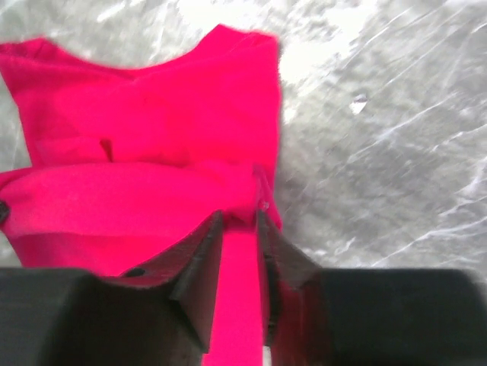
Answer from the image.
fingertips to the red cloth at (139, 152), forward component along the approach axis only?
About 7.9 centimetres.
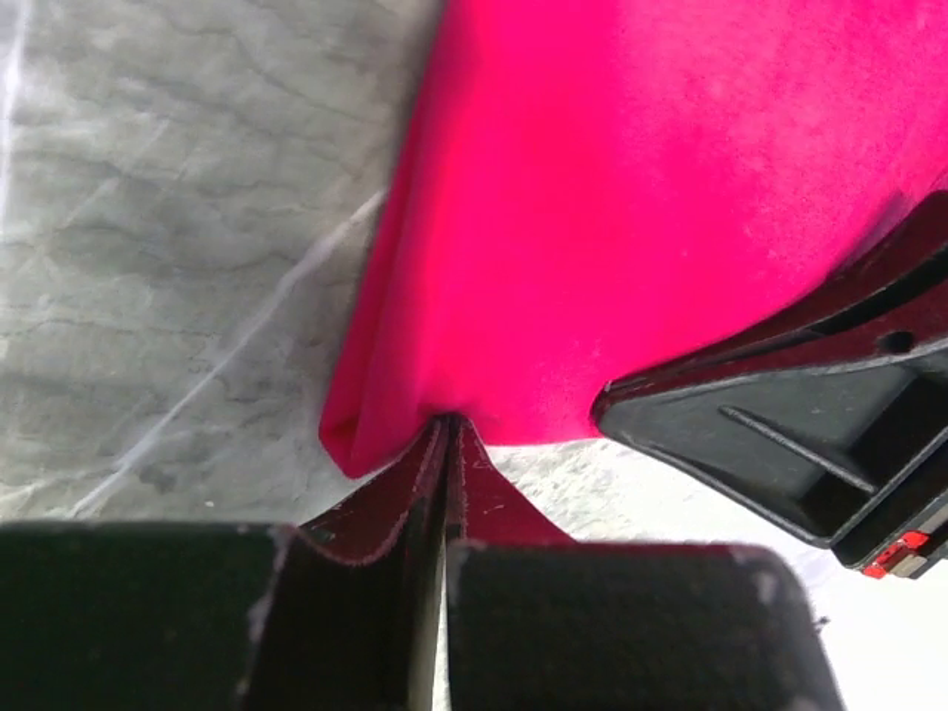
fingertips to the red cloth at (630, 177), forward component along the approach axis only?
About 3.3 centimetres.
